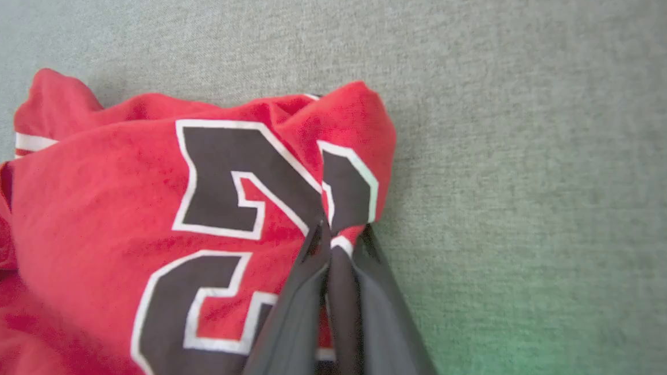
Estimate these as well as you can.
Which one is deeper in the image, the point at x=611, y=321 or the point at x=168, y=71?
The point at x=168, y=71
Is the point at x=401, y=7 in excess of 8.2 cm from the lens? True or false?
True
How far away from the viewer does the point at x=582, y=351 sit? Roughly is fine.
~7 cm
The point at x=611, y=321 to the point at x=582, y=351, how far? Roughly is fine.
~1 cm
